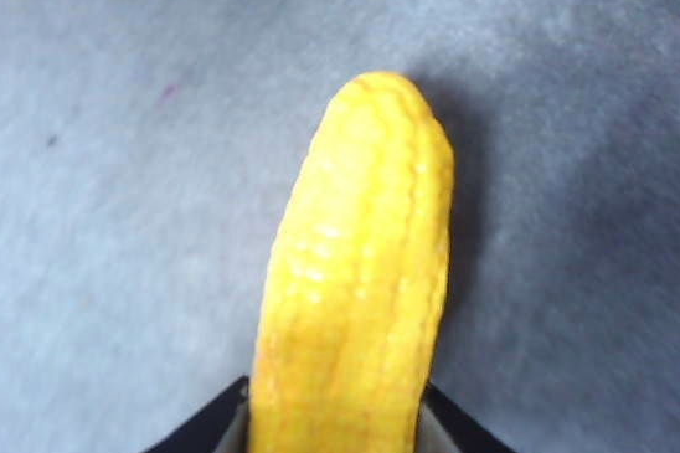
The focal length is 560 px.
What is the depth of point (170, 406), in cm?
15.7
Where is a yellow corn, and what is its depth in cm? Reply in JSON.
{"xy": [357, 264], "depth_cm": 10.9}
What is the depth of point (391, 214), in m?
0.111
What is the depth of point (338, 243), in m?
0.109
